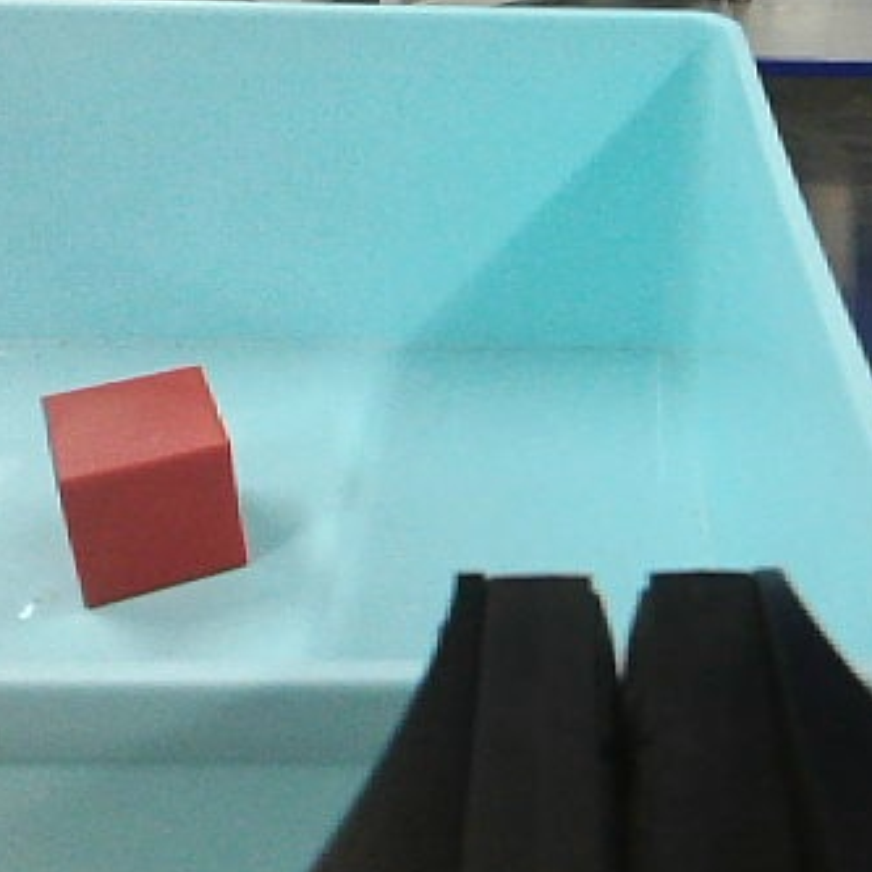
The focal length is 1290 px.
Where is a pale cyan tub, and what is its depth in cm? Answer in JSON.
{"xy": [841, 378], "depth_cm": 19.2}
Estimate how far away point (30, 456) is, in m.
0.330
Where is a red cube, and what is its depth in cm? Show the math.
Pixel: (150, 485)
Edges: (124, 379), (172, 586)
Apparent span = sqrt((172 - 124)^2 + (586 - 379)^2) = 212 px
Actual span ≈ 4.8 cm
Distance = focal length * actual span / apparent span = 1290 * 4.8 / 212 = 29.2 cm
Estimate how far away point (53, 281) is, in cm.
36.7
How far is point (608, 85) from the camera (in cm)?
34.6
